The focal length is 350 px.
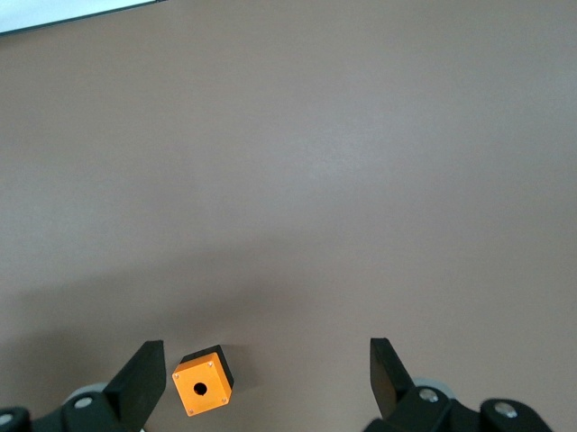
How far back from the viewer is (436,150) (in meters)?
0.59

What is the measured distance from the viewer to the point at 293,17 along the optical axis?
571mm

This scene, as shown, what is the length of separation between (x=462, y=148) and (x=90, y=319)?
711 millimetres

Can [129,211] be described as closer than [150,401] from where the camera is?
No

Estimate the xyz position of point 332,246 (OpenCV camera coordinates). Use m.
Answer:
(0.071, 0.050, 0.602)

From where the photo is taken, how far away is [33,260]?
0.60 metres

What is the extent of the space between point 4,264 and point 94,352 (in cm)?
21.8

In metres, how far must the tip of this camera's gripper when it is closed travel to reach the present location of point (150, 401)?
0.06

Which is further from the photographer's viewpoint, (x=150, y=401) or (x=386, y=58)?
(x=386, y=58)

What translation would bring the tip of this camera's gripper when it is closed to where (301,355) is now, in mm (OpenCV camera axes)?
(30, 185, 453)

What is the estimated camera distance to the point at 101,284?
60.6 cm

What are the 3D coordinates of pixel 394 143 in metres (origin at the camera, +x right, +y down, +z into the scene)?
(0.175, -0.125, 0.588)

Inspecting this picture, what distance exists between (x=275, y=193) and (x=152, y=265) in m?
0.25

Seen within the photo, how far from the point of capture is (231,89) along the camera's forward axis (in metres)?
0.58

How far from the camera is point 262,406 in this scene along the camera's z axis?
2.048 feet

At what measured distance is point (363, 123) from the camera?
58.6 cm

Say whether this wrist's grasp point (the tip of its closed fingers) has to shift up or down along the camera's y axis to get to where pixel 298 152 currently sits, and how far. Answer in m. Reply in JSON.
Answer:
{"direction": "up", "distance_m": 0.169}

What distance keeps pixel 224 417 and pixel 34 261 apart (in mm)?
435

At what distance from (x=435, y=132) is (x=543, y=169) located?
0.644ft

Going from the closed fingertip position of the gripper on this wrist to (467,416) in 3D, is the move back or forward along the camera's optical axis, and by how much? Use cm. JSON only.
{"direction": "back", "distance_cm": 6.3}

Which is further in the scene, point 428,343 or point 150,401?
point 428,343

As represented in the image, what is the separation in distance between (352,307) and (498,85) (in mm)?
449

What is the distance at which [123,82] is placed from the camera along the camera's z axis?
0.58 meters

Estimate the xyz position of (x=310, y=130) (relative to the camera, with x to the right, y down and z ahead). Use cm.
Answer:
(3.3, -14.7, 58.7)

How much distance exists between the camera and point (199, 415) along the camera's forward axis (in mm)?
625
